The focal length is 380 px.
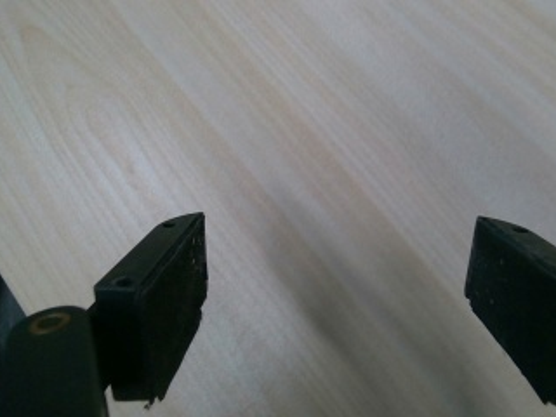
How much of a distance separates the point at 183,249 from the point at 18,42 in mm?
154

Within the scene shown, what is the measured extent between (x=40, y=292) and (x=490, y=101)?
19.0 centimetres

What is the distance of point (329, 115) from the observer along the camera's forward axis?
0.143 meters

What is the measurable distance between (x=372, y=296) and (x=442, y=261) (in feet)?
0.090

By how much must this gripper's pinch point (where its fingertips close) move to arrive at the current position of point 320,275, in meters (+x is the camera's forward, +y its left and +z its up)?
(0.026, 0.000, -0.018)

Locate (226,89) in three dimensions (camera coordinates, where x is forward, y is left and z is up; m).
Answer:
(0.152, 0.020, 0.047)

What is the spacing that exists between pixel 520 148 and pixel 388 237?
5.6 centimetres

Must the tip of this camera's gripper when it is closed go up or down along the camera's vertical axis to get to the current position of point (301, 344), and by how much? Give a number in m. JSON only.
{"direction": "down", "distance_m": 0.043}

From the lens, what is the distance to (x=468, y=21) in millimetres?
136

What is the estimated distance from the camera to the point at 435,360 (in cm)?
12.8

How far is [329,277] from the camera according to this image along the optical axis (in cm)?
13.7

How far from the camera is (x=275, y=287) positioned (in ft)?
0.461

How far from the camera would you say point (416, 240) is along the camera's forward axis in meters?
0.132

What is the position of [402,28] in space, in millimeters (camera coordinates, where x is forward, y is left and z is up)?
(141, -47, 69)

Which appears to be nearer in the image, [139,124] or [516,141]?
[516,141]

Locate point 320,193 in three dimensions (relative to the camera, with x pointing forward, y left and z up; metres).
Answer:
(0.141, -0.016, 0.006)

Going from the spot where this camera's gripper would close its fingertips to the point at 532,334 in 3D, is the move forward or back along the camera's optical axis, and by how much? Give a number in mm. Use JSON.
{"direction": "back", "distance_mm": 41}

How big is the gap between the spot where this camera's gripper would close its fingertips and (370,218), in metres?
0.031

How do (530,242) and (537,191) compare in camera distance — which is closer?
(530,242)

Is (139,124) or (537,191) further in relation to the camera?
(139,124)

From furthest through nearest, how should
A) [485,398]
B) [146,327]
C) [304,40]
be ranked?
[304,40] → [485,398] → [146,327]

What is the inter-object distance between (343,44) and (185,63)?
6.4 centimetres

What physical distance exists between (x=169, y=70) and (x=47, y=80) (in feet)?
0.183

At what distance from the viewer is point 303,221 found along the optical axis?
0.462 feet

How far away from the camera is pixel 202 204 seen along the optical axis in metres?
0.149

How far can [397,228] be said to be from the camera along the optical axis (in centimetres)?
13.4

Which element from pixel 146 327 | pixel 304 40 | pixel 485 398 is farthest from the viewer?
pixel 304 40
